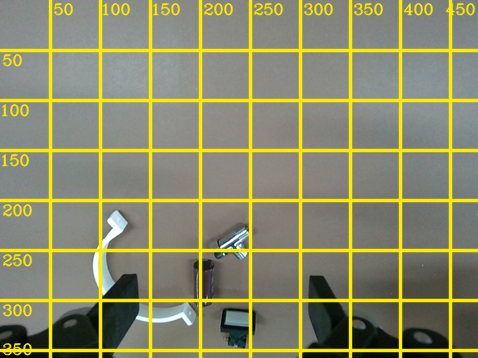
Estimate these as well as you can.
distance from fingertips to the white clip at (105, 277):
33.2 centimeters
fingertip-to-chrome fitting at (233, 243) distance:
22.6 centimeters
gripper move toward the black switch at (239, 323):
0.7 centimeters to the right, 16.3 centimeters down, 23.8 centimeters forward
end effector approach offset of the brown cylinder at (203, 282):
23.0 centimeters
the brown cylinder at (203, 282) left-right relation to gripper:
Left
